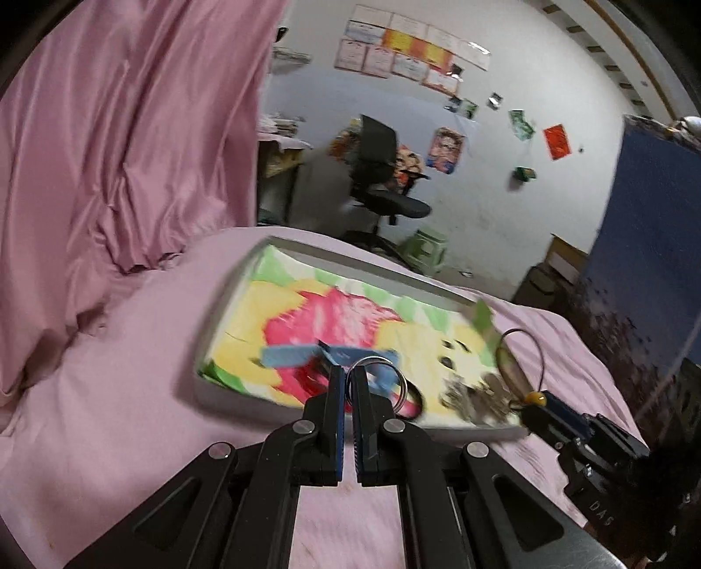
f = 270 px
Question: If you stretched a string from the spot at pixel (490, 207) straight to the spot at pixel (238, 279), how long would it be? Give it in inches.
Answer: 92.5 in

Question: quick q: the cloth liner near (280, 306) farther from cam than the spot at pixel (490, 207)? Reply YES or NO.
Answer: NO

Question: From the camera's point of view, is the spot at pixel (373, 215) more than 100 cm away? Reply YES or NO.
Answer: YES

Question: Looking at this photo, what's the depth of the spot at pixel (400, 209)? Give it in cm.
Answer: 150.0 cm

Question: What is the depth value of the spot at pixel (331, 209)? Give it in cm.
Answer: 200.3 cm

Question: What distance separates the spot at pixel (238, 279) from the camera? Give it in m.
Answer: 0.259 m

